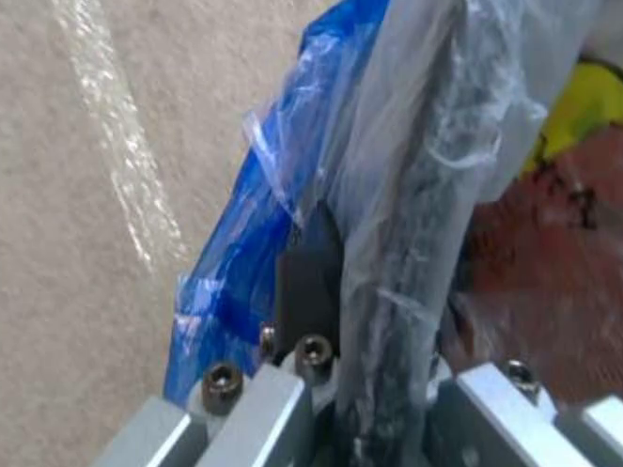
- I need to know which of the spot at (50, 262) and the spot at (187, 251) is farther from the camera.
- The spot at (187, 251) is deeper.
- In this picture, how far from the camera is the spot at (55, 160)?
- 39.5 cm or so.
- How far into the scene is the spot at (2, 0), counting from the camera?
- Around 39.6 cm.
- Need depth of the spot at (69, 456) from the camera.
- Somewhere near 35.9 cm.
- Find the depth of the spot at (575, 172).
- Maybe 18.7 cm.
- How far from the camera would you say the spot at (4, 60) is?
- Depth: 38.8 cm.
